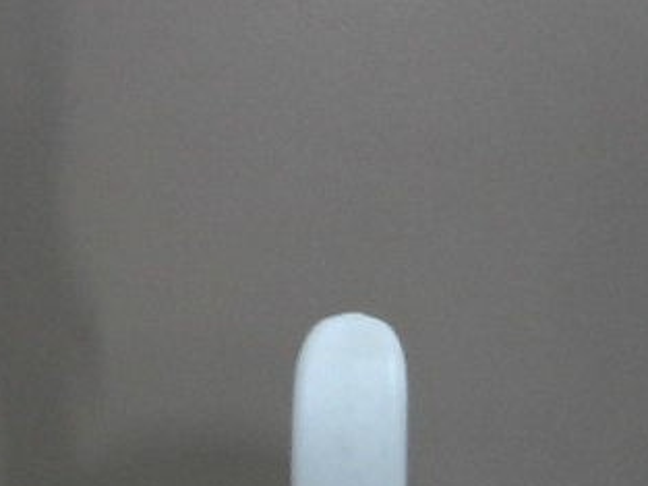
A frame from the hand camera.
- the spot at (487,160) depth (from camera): 27.5 cm
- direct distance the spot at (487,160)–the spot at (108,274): 11.0 cm
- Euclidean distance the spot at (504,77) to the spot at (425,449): 10.7 cm
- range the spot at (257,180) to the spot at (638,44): 12.3 cm
